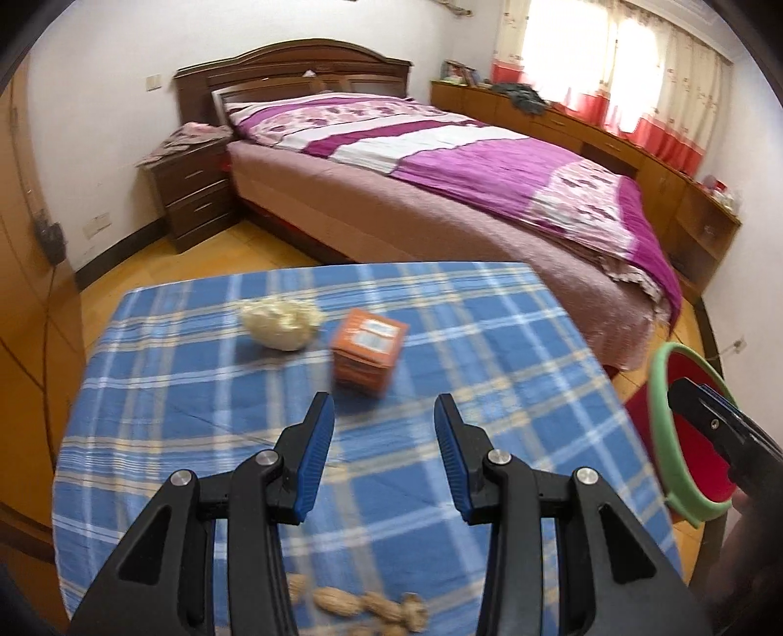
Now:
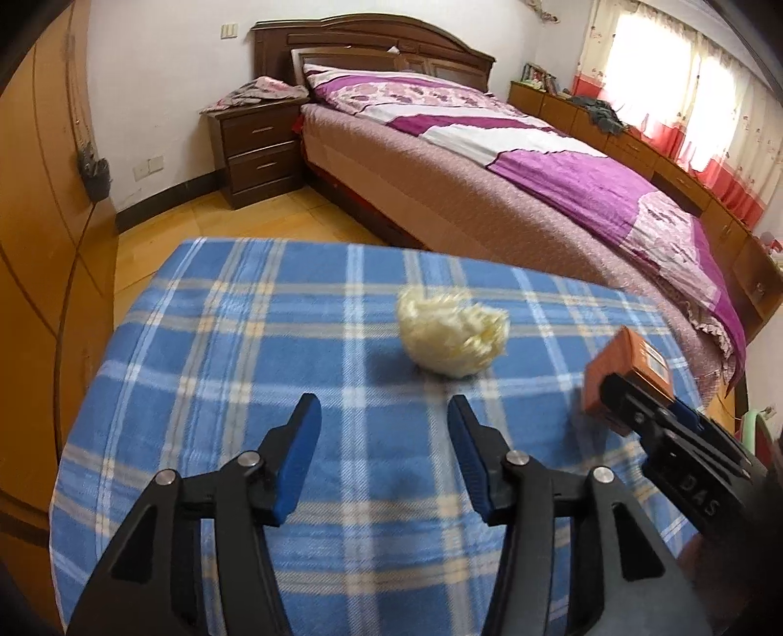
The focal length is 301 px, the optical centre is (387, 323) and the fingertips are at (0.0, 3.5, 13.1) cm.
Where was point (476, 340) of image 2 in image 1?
[283, 321]
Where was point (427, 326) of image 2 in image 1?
[249, 318]
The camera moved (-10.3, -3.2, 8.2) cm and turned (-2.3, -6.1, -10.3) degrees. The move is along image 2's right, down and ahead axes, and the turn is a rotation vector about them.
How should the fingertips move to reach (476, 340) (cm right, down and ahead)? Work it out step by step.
In image 1: (283, 321)
Lens distortion: small
With the camera's turn undone = (283, 321) rotated by (2.3, 6.1, 10.3) degrees = (320, 294)
Disparity in x = 320 − 476 = -156 px
Pixels from centre = 320 − 387 = -67 px
Depth = (focal length × move right − pixels from centre × move ahead) ÷ disparity = (301 × (-10.3) − (-67) × 8.2) ÷ (-156) = (-3100.3 − (-549.4)) ÷ (-156) = -2550.9 ÷ (-156) = 16.4 cm
Right of the camera = (x − centre x) × depth ÷ focal length = (476 − 387) × 16.4 ÷ 301 = 4.8 cm
Down from the camera = (y − centre y) × depth ÷ focal length = (340 − 323) × 16.4 ÷ 301 = 0.9 cm
From the fingertips = (right, down, depth) − fingertips = (4.8, 0.9, 16.4) − (0.0, 3.5, 13.1) = (4.8, -2.6, 3.3) cm
Would the fingertips close on that exact spot? no
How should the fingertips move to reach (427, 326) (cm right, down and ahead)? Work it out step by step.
In image 1: (249, 318)
Lens distortion: too large to triangulate
Depth by eye ≈ 15.5 cm
Right of the camera = (x − centre x) × depth ÷ focal length = (427 − 387) × 15.5 ÷ 301 = 2.1 cm
Down from the camera = (y − centre y) × depth ÷ focal length = (326 − 323) × 15.5 ÷ 301 = 0.2 cm
From the fingertips = (right, down, depth) − fingertips = (2.1, 0.2, 15.5) − (0.0, 3.5, 13.1) = (2.1, -3.3, 2.4) cm
Would the fingertips close on that exact spot? no
